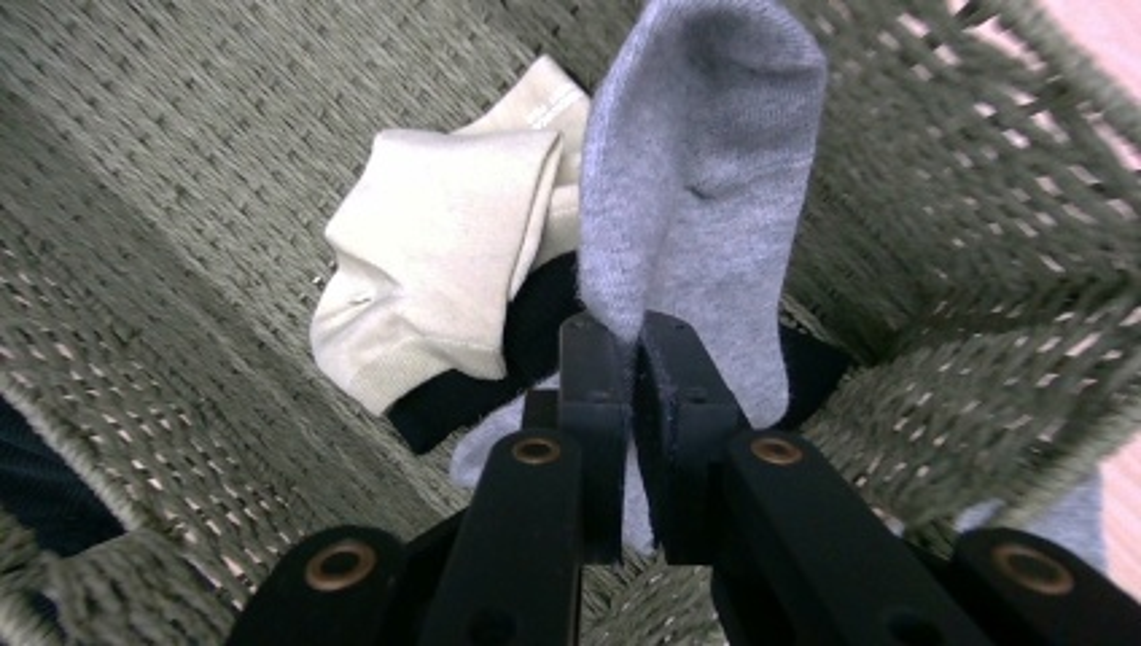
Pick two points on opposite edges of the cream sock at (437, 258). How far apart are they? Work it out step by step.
Real size ≈ 14.7 cm
Edge pixels: (356, 400), (551, 62)
Size in the image = √((551 - 356)² + (400 - 62)²) = 390 px
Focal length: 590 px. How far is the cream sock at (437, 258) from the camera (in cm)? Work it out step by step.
Distance = focal length · real size / size in the image = 590 · 14.7 / 390 = 22.2 cm
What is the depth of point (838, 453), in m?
0.20
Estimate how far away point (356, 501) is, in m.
0.25
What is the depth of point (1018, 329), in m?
0.17
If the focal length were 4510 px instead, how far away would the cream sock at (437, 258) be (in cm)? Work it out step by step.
Distance = focal length · real size / size in the image = 4510 · 14.7 / 390 = 170.0 cm
